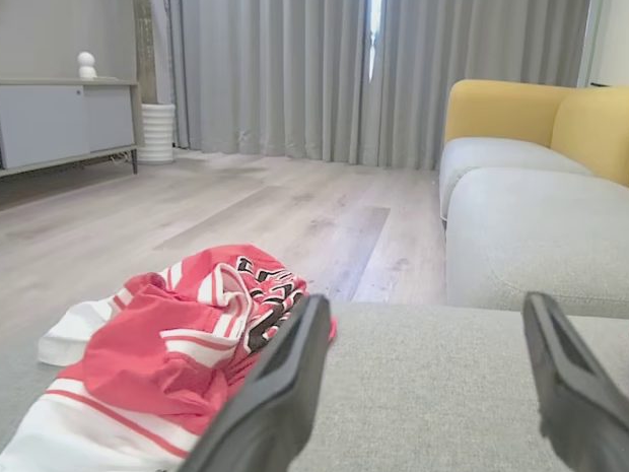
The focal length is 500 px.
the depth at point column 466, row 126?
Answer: 2.8 meters
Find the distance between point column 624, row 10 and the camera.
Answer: 2.5 meters
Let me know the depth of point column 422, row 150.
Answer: 3.7 meters
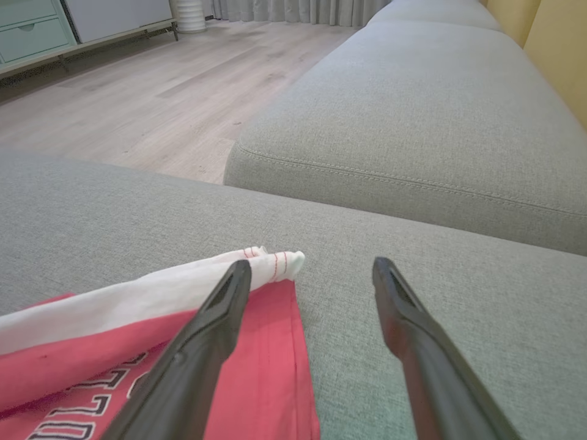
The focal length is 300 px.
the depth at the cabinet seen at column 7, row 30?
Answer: 1.6 meters
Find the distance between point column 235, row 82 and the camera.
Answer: 1.8 meters
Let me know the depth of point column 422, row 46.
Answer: 0.8 meters
